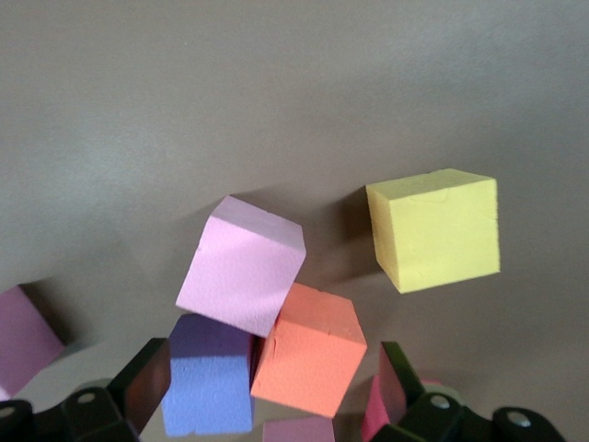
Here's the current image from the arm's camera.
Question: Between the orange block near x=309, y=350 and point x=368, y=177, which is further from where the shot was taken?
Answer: Point x=368, y=177

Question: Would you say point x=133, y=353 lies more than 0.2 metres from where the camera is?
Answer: Yes

